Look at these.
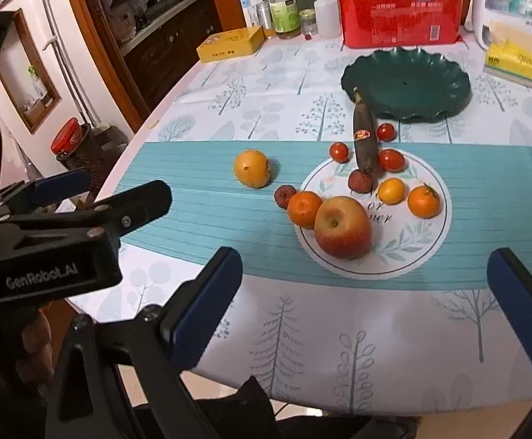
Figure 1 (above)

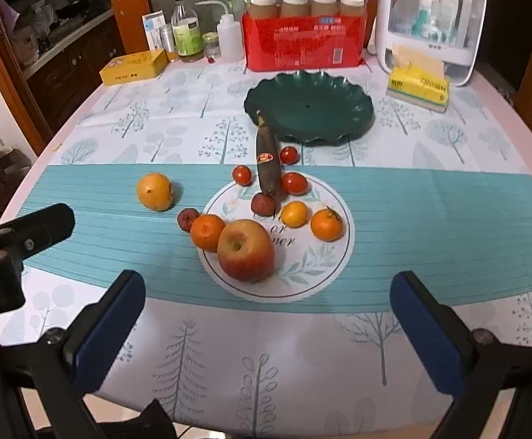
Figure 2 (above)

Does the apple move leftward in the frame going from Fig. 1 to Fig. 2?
yes
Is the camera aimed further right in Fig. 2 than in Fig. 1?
yes
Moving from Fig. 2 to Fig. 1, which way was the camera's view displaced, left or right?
left
